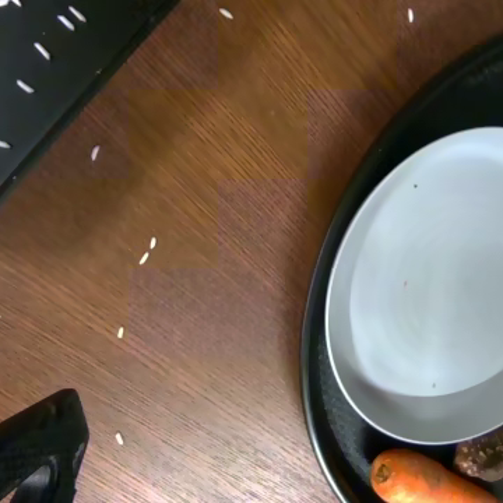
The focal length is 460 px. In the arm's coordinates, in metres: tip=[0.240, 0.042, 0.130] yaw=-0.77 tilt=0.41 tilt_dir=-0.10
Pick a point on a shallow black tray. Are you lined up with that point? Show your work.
Shallow black tray: at (2, 127)
Where the gripper would land: (215, 262)
Offset right in the image ≈ -0.086 m
Offset up in the image ≈ 0.063 m
Image right, in the arm's axes = (cos(yaw), sin(yaw)) = (cos(-0.77), sin(-0.77)) = (0.718, -0.696)
Image up, in the arm's axes = (-sin(yaw), cos(yaw)) = (0.696, 0.718)
Move = offset right · image right + offset up · image up = -0.086 · (0.718, -0.696) + 0.063 · (0.696, 0.718) = (-0.018, 0.105) m
Target = tip + move = (0.240, 0.042) + (-0.018, 0.105) = (0.222, 0.147) m
Distance to move = √((-0.018)² + 0.105²) = 0.107 m
Lined up (within 0.02 m)? 0.107 ≥ 0.02, so no
